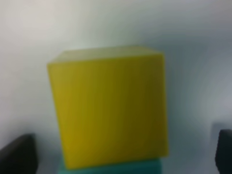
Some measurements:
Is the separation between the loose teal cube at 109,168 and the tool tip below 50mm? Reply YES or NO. YES
